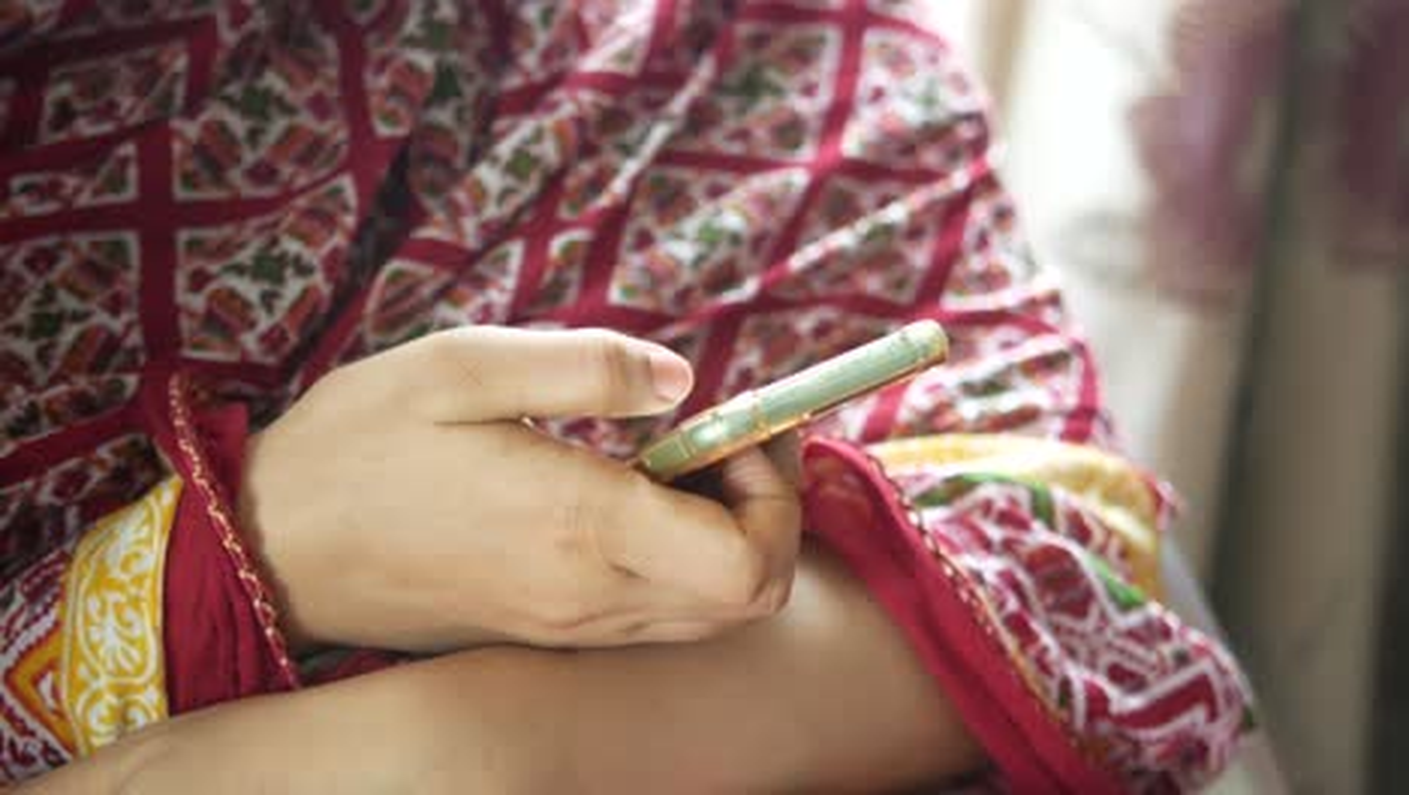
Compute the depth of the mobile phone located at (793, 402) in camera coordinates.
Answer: 50.1 cm.
